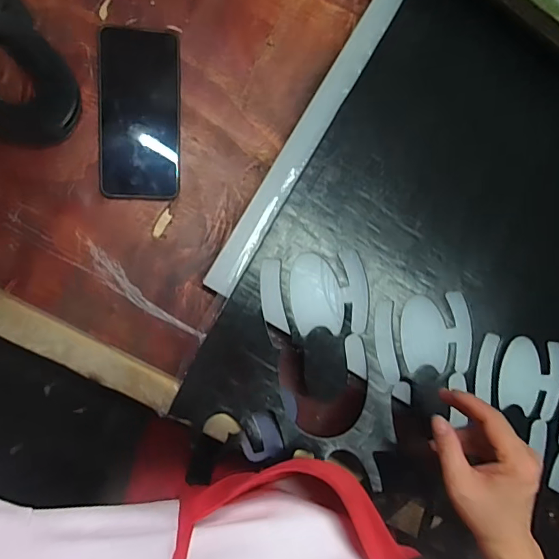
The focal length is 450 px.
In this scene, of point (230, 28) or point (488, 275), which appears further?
point (488, 275)

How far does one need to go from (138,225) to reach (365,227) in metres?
0.230

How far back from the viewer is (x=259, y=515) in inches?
10.81

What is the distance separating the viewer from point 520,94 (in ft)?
1.611

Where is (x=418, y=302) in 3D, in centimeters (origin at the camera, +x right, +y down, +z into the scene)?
(14.7, 2.4, 48.3)

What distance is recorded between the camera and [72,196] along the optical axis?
1.408 ft

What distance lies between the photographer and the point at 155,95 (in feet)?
1.443

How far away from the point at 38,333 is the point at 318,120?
0.336 meters

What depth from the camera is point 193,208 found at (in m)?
0.459

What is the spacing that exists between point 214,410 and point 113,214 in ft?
0.712

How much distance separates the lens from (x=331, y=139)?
452 millimetres

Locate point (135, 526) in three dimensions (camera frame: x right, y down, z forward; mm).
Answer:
(-80, 137, 249)

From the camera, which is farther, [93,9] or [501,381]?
[501,381]

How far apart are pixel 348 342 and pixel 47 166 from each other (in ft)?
1.118

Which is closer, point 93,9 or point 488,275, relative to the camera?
point 93,9

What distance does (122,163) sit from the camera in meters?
0.435

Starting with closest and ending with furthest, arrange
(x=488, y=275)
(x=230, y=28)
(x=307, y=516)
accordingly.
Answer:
(x=307, y=516), (x=230, y=28), (x=488, y=275)

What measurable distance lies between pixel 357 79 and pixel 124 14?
0.235 meters

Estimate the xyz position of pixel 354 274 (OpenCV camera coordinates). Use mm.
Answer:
(76, -5, 465)

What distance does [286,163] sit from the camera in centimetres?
44.5

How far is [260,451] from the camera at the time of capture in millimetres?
442

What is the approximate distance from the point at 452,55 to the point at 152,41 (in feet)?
1.013

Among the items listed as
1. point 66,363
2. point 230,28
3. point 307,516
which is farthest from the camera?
point 230,28
